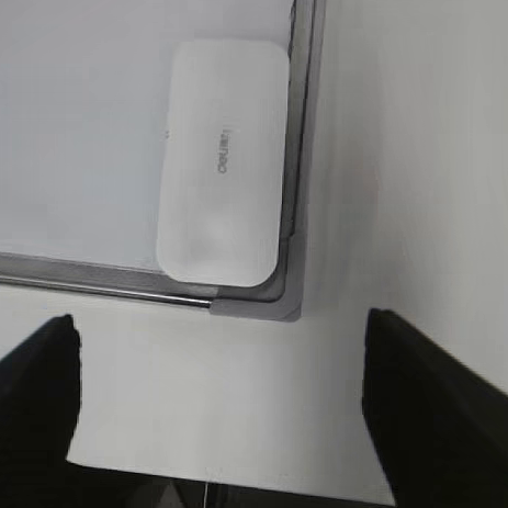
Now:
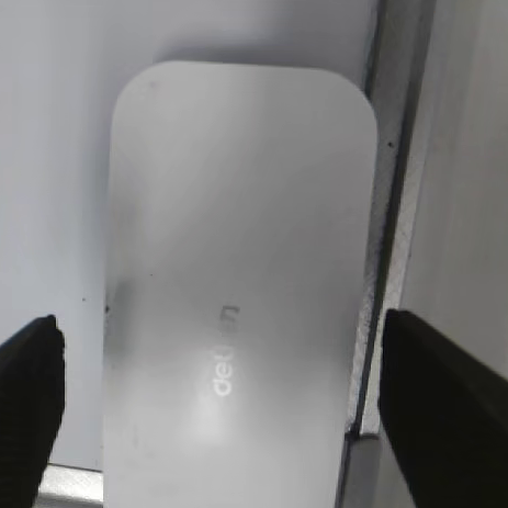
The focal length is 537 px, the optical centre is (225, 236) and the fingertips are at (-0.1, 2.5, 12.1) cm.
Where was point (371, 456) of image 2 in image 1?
[299, 242]
